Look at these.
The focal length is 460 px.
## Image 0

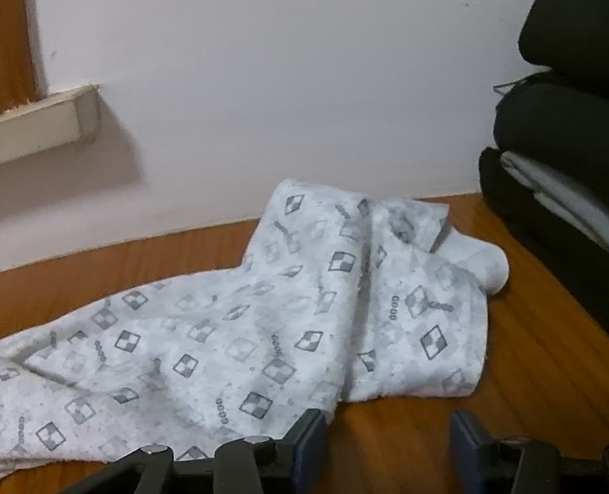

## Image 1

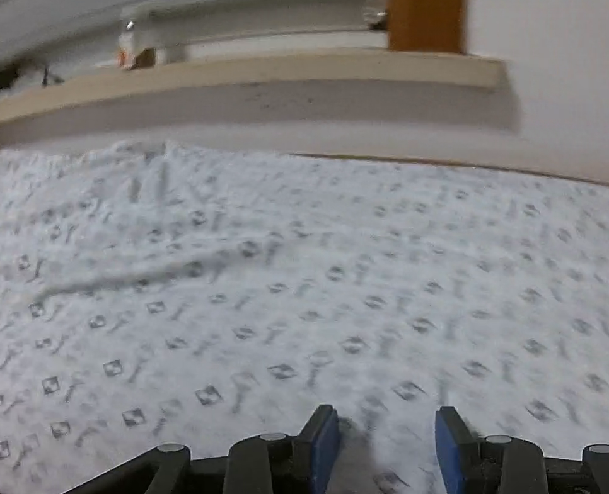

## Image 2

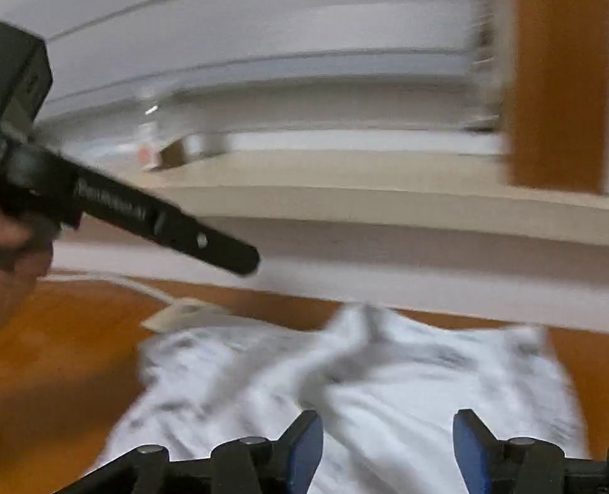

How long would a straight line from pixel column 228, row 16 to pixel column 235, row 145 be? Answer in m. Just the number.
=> 0.135
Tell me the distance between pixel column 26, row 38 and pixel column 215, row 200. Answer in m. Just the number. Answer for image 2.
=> 0.190
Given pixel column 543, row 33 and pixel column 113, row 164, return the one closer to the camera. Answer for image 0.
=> pixel column 543, row 33
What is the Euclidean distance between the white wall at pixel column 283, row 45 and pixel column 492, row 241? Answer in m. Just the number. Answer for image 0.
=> 0.182
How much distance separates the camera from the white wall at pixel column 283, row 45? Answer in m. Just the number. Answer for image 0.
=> 0.274
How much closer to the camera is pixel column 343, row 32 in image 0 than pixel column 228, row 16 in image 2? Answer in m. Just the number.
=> 0.139
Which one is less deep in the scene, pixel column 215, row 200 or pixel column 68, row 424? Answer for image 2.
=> pixel column 68, row 424
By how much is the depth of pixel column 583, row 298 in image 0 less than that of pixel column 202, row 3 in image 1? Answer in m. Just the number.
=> 0.306
